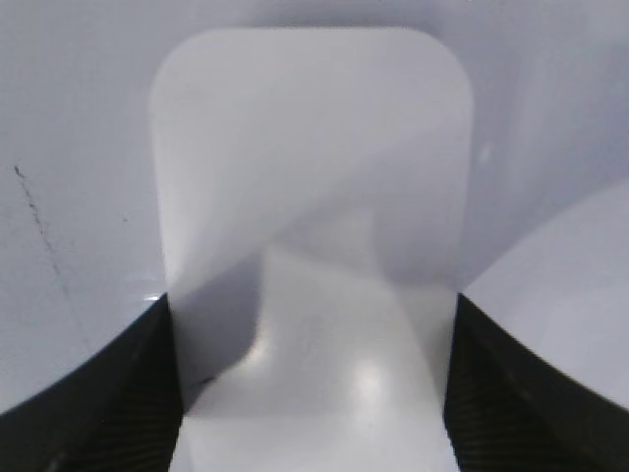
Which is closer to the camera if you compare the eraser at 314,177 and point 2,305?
the eraser at 314,177
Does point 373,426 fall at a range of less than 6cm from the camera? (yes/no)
no
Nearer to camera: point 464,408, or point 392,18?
point 464,408
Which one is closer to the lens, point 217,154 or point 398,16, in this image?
point 217,154
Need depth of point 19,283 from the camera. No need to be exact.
15cm
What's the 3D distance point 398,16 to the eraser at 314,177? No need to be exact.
5cm
